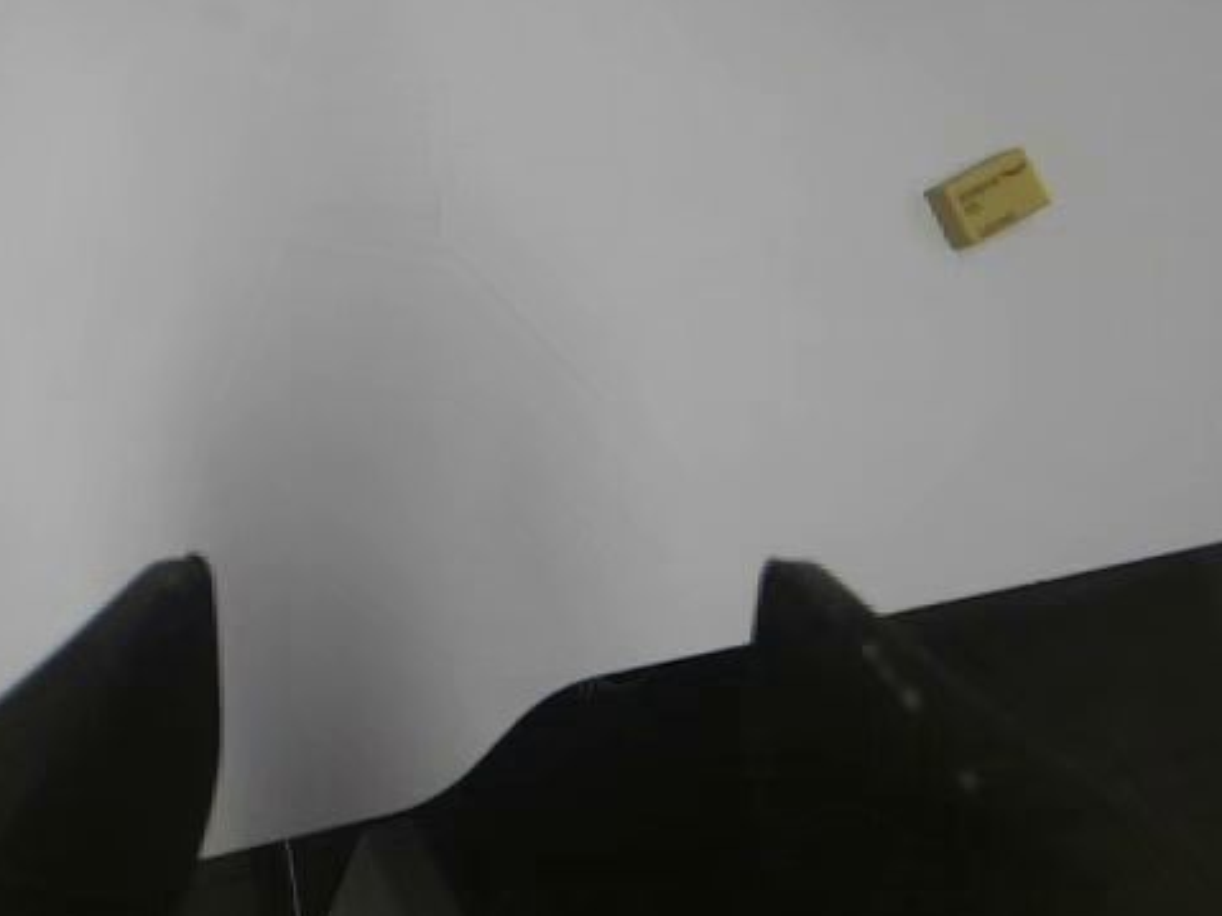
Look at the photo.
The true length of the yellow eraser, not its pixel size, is 0.035 m.
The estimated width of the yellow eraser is 0.022 m.
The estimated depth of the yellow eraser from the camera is 0.397 m.
